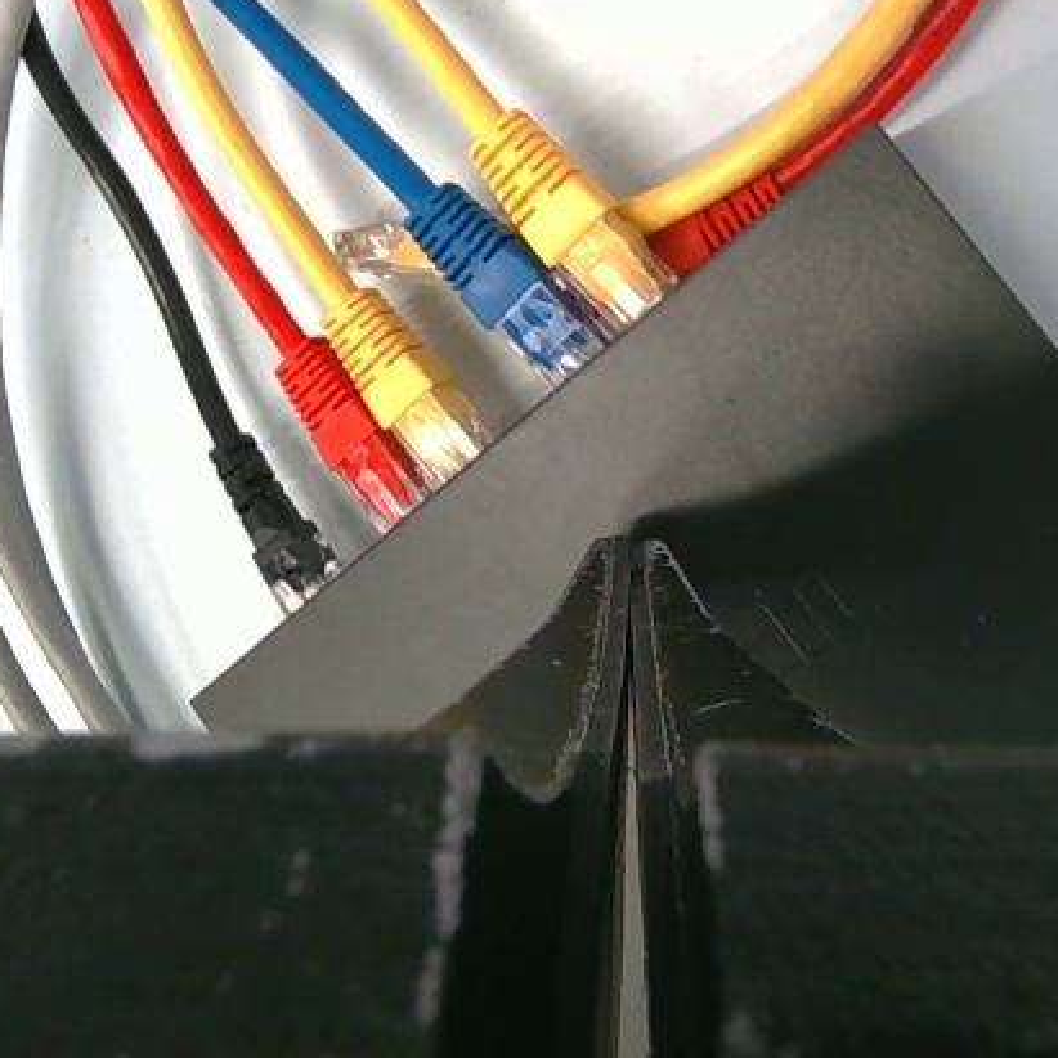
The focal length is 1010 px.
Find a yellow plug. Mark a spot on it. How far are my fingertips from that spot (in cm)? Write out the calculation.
Where the fingertips would meet: pixel (631, 560), depth ≈ 14.9 cm
Yellow plug: pixel (562, 209), depth ≈ 15.2 cm
Ahead = object depth − fingertip depth = 15.2 − 14.9 = 0.3 cm
Right of the fingertips ≈ -1.0 cm
Down from the fingertips ≈ -5.2 cm
Total distance = √(ahead² + right² + down²) = √(0.3² + (-1.0)² + (-5.2)²) = 5.3 cm
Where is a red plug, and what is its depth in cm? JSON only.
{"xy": [333, 413], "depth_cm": 17.3}
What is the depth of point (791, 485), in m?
0.143
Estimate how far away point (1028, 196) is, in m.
0.151
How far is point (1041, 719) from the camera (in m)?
0.137
